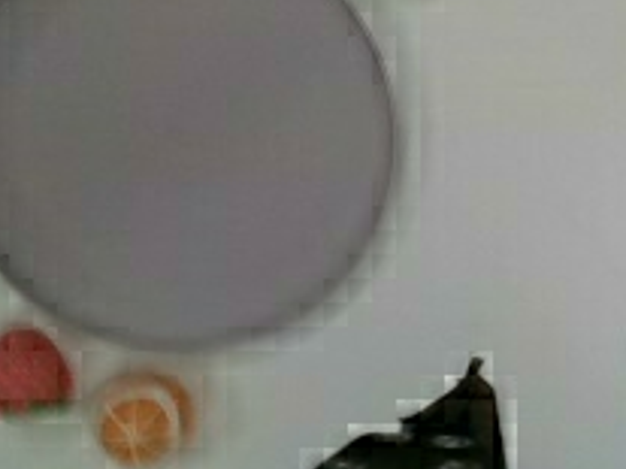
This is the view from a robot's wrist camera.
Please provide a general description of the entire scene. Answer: A large, round, greyish-purple object resembling a plate occupies the upper left of a plain, pale surface. Below it, near the lower left corner, are a red item resembling a strawberry and an orange item resembling a cut citrus fruit. A dark, glossy object with a pointed top, possibly part of a gripper, extends into view from the bottom edge.
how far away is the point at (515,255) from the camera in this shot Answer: 52.4 centimeters
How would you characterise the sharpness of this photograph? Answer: Blurry, with visible compression artefacts.
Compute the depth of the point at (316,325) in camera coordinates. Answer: 54.3 centimeters
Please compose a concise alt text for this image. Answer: A round greyish-purple plate and two small fruit-like items rest on a pale surface, with a dark pointed object at the bottom edge.
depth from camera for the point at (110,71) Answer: 51.3 centimeters
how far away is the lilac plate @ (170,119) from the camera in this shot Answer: 51.9 centimeters
